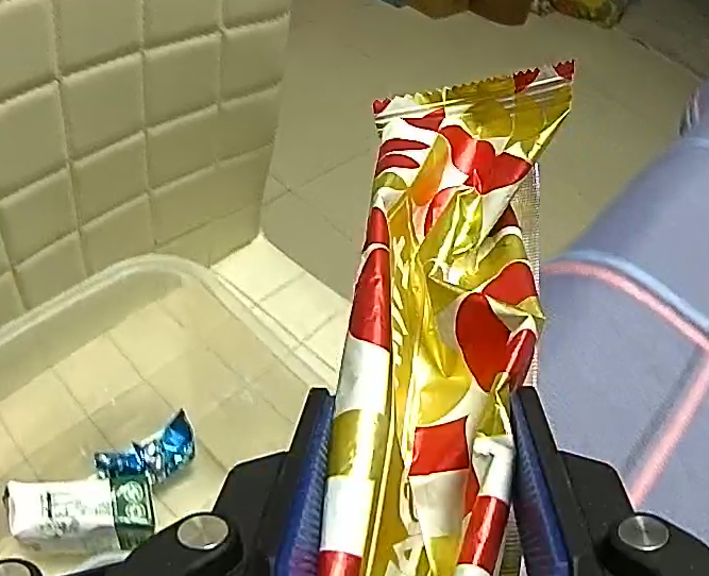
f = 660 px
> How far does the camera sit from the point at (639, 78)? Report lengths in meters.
2.110 meters
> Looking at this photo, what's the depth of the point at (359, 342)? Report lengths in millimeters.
117 millimeters
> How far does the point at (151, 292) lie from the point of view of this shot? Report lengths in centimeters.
41.6 centimeters
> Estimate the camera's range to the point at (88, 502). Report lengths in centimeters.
39.7 centimeters
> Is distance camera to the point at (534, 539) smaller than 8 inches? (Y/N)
Y
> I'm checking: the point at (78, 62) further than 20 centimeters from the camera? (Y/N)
Y
